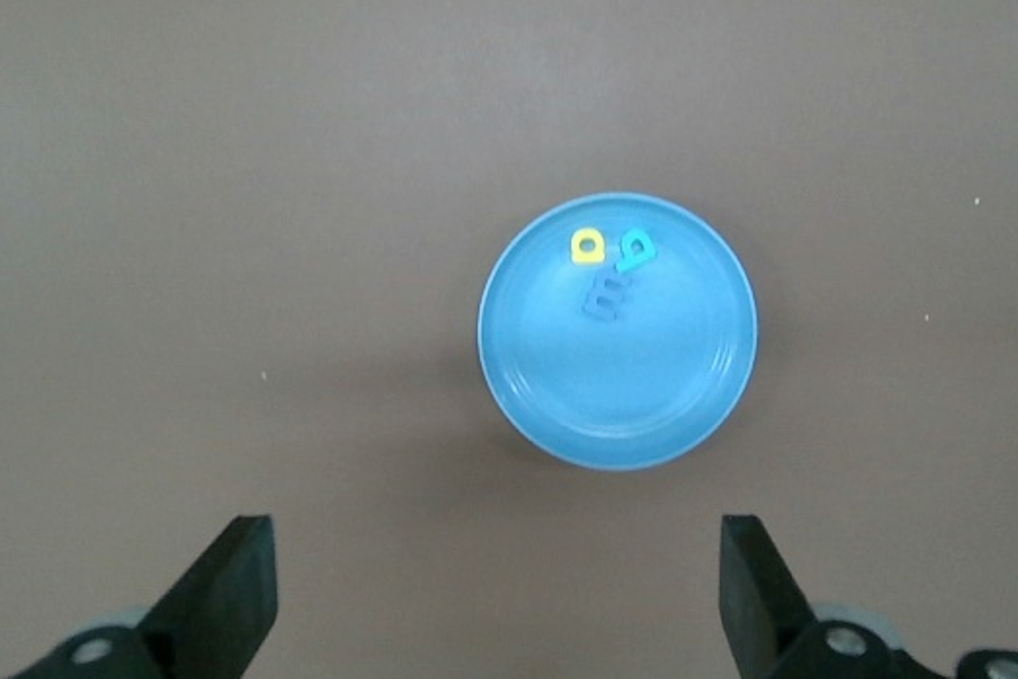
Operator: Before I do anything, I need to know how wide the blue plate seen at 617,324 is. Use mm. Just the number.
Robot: 196
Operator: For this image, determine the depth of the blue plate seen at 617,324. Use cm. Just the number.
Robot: 55
